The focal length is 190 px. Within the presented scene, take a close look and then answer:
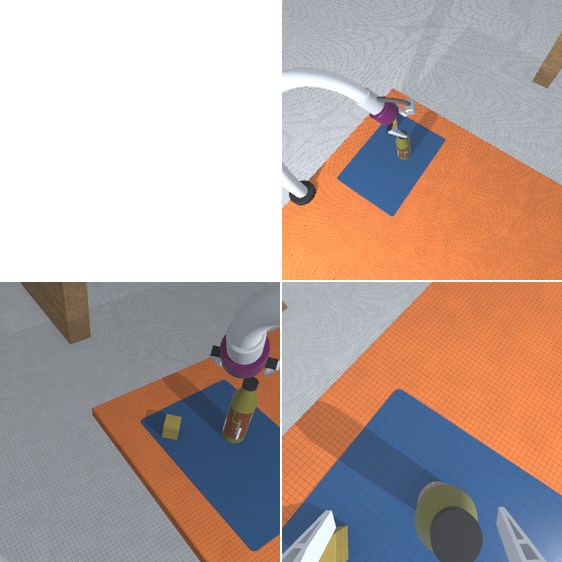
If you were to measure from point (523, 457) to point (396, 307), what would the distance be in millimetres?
1600

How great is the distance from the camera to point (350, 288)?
1.576 metres

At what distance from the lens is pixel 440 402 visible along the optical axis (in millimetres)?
311

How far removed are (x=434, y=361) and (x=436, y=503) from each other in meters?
0.252

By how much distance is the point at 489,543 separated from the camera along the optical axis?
10.06 inches

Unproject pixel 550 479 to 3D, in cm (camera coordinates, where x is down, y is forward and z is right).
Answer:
(8.7, 27.7, 19.2)

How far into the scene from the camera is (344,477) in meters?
0.281

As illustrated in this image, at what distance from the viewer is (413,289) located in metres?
1.575

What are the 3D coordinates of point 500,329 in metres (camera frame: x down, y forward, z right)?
(-0.173, 0.349, 0.146)

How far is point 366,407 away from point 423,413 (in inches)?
3.53

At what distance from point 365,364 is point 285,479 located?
20.7 centimetres

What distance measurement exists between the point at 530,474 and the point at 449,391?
7.05 inches

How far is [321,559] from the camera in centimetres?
22.2

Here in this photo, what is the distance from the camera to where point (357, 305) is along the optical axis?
5.021 ft

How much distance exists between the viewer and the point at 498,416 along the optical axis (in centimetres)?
30.4

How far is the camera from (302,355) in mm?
1414

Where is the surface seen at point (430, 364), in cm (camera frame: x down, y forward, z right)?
(-9.9, 33.0, 1.6)
